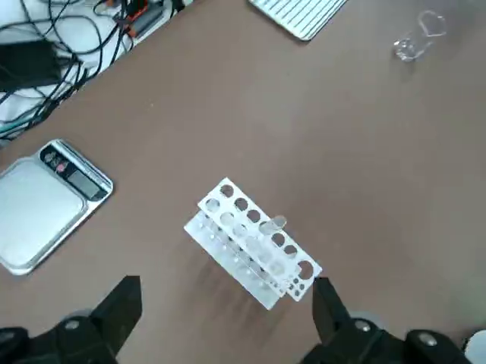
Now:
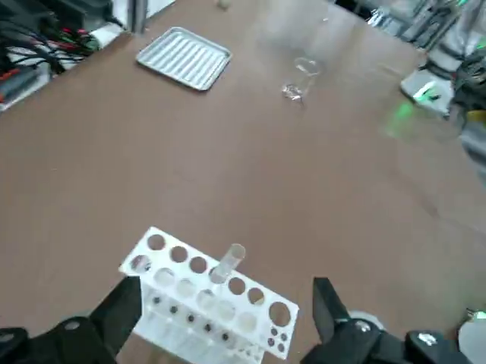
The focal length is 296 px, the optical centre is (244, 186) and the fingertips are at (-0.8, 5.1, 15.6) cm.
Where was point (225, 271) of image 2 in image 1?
[272, 227]
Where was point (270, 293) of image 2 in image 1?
[302, 253]
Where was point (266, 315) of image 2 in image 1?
[294, 267]
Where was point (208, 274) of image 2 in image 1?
[259, 225]
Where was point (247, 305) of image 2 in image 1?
[281, 256]
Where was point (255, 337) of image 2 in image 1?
[280, 280]
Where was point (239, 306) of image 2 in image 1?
[275, 255]
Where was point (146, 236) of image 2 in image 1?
[221, 184]
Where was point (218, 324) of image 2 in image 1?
[256, 262]
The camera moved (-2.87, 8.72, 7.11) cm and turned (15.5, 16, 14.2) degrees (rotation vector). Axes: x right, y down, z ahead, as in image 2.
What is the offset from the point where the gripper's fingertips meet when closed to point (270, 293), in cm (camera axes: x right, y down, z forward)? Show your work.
Match in image 1: (302, 253)
Lens distortion: small
Corrected for the turn = (302, 253) rotated by (-15.5, -16, -14.2) degrees = (247, 334)
Disparity in y = 334 - 293 = 41 px
Pixels from centre = 334 - 186 = 148 px
Depth = (focal length * move down - pixels from centre * move ahead) / disparity = (296 * 8.72 - 148 * 7.11) / 41 = (2581.12 - 1052.28) / 41 = 1528.84 / 41 = 37.3 cm
Right of the camera ≈ 3.3 cm
Down from the camera ≈ 13.7 cm
Offset = (right, down, depth) - fingertips = (3.3, 13.7, 37.3) - (-0.8, 5.1, 15.6) = (4.1, 8.6, 21.7) cm
Is that point where the fingertips would close? no
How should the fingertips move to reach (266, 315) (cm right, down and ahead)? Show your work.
Match in image 1: (294, 267)
Lens distortion: small
Corrected for the turn = (294, 267) rotated by (-15.5, -16, -14.2) degrees = (243, 353)
Disparity in y = 353 - 315 = 38 px
Pixels from centre = 353 - 186 = 167 px
Depth = (focal length * move down - pixels from centre * move ahead) / disparity = (296 * 8.72 - 167 * 7.11) / 38 = (2581.12 - 1187.37) / 38 = 1393.75 / 38 = 36.7 cm
Right of the camera ≈ 2.8 cm
Down from the camera ≈ 16.1 cm
Offset = (right, down, depth) - fingertips = (2.8, 16.1, 36.7) - (-0.8, 5.1, 15.6) = (3.6, 11.0, 21.1) cm
Is that point where the fingertips would close? no
